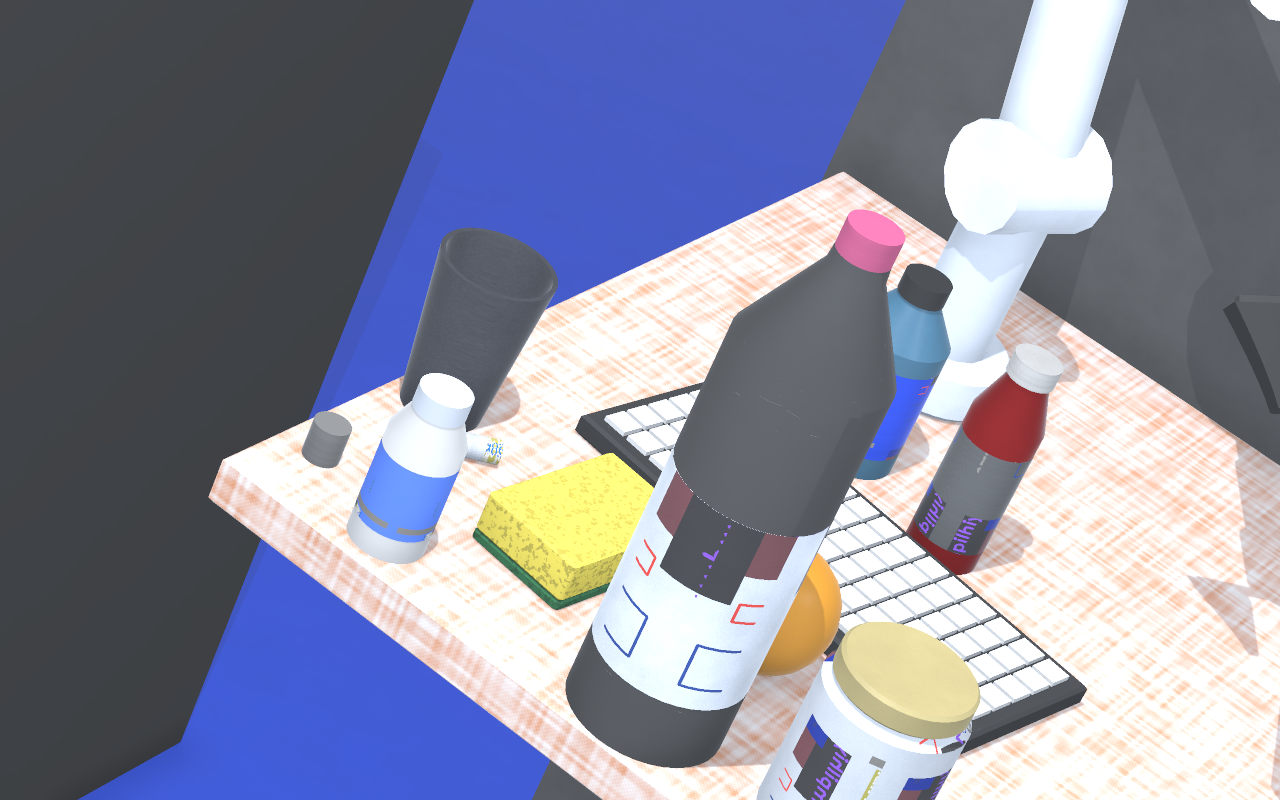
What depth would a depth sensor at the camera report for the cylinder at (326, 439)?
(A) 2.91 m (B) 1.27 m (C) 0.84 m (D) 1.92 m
D
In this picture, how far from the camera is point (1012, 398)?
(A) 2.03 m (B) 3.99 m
A
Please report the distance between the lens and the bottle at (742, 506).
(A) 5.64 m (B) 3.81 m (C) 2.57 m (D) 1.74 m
D
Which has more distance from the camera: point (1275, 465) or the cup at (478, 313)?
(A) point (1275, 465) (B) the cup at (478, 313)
A
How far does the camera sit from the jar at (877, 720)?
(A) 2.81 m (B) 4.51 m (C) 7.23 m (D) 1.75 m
D
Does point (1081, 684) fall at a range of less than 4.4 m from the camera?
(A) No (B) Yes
B
